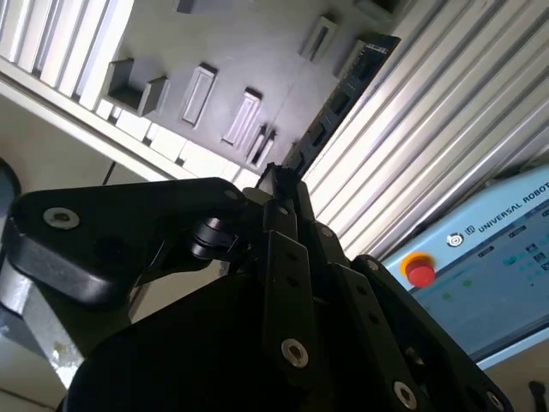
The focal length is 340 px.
the red button measured width: 2.7 cm.
range to the red button: 35.5 cm.
